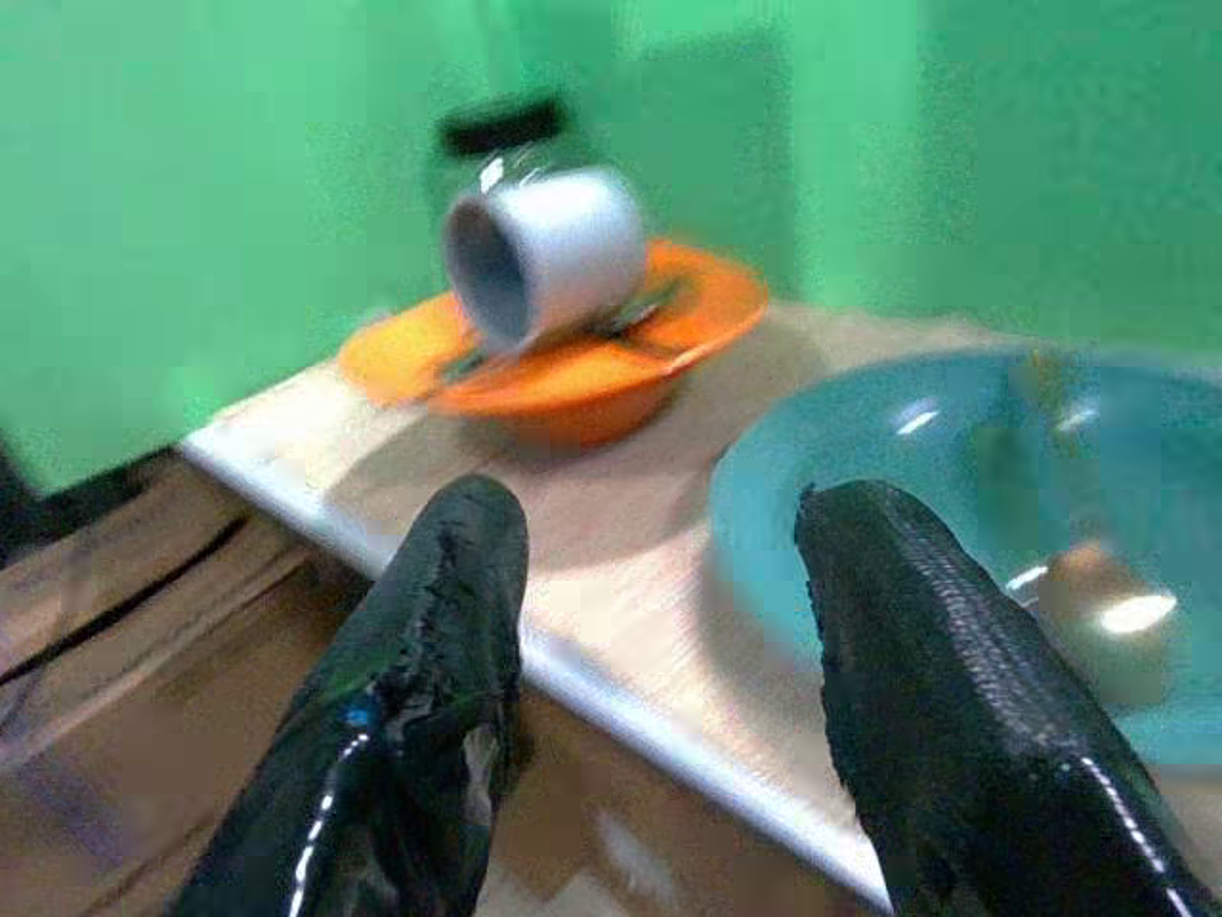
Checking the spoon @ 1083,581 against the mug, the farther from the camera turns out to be the mug.
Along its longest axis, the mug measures 0.102 m.
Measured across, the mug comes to 0.071 m.
